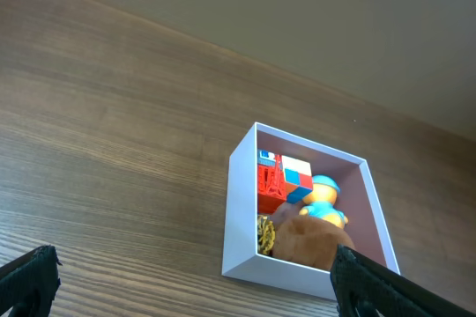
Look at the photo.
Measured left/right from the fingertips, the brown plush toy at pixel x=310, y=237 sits 139 mm to the right.
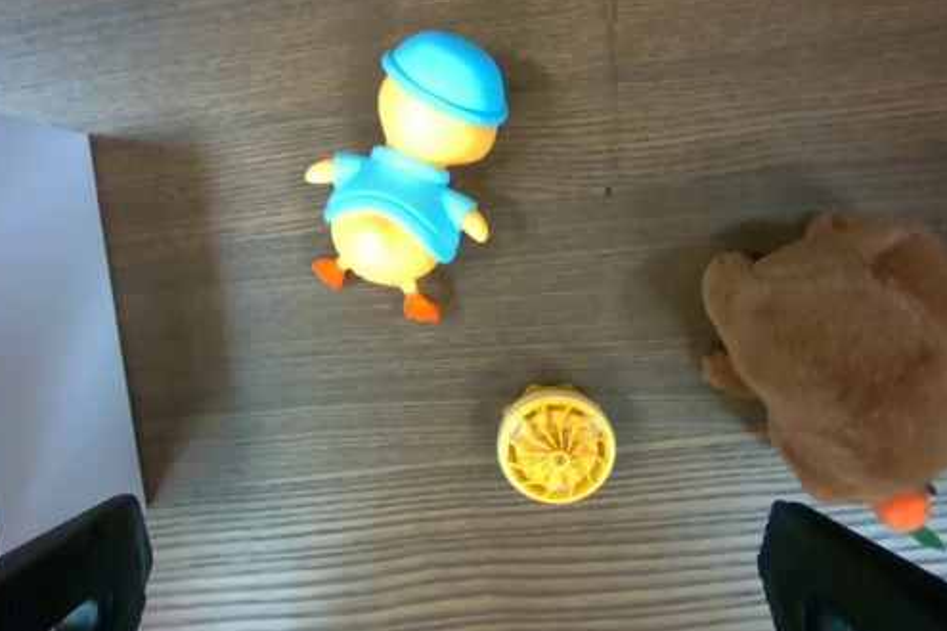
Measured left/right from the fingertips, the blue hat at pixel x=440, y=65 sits 8 mm to the left.
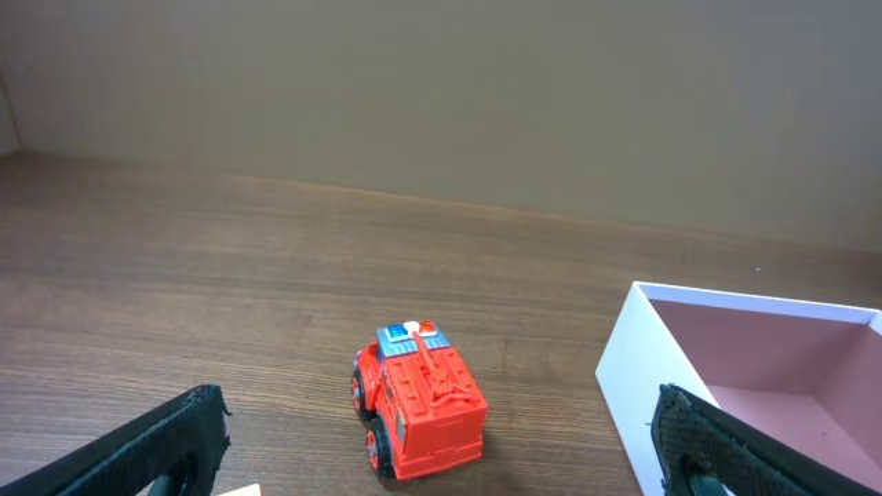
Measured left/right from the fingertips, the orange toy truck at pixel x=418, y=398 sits 12 mm to the left.
